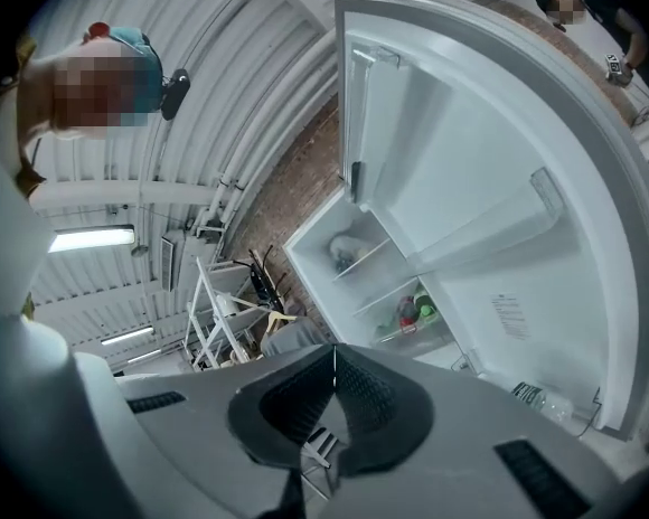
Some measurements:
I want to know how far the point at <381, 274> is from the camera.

99.2 cm

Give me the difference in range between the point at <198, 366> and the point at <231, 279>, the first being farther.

104.2 cm

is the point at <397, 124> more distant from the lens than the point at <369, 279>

No

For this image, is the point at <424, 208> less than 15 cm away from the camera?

No

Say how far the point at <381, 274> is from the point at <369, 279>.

7.9 cm

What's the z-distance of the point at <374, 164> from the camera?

30.0 cm

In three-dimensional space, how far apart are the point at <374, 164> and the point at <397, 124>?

10.0 cm

